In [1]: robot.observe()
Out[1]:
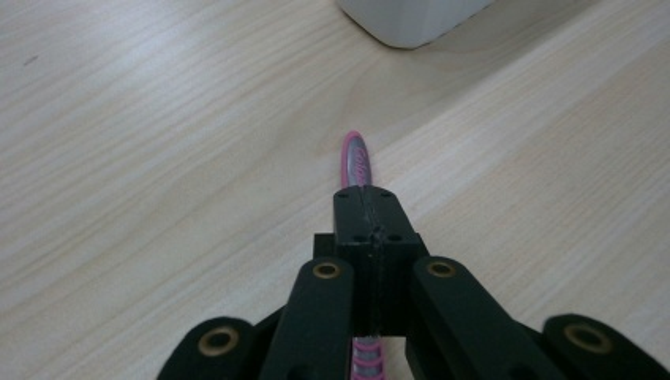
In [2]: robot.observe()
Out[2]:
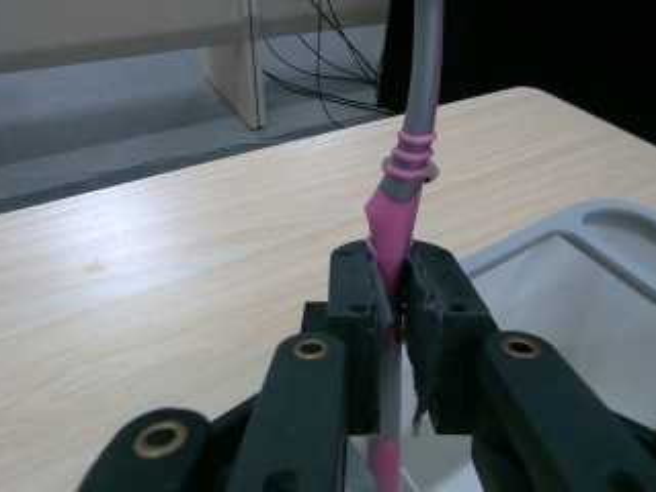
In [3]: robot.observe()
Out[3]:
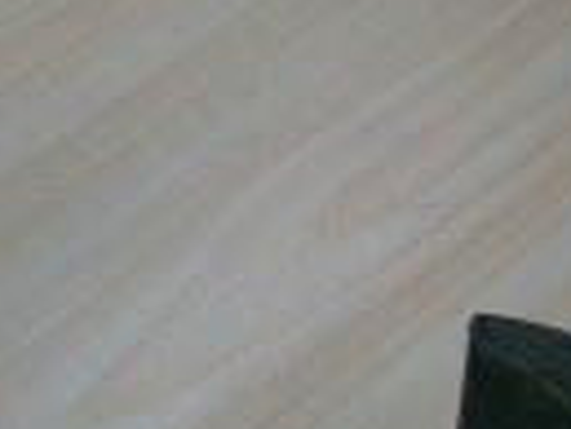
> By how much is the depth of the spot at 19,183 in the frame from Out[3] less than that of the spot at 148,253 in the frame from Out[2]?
136 mm
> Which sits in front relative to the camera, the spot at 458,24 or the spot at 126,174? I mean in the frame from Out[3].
The spot at 126,174
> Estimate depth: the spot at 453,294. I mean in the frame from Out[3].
162 mm
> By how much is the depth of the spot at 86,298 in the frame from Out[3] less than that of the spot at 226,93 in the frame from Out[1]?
27 mm
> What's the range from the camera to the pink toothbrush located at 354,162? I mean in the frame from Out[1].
152 mm
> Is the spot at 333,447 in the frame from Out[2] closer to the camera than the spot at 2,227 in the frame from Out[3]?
Yes
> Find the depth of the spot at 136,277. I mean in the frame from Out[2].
281 mm
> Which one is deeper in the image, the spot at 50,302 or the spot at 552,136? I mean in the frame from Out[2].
The spot at 552,136
